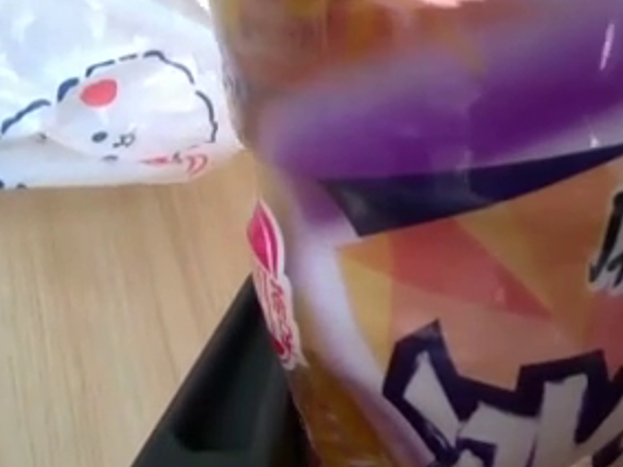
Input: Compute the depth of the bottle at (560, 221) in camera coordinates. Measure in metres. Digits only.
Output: 0.058
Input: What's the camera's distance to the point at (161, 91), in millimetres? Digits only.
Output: 215
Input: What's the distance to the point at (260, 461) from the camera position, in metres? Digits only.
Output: 0.079
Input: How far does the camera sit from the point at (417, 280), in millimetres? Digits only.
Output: 64
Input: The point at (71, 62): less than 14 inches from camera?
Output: Yes
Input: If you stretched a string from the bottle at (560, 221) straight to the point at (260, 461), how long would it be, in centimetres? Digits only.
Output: 4.2
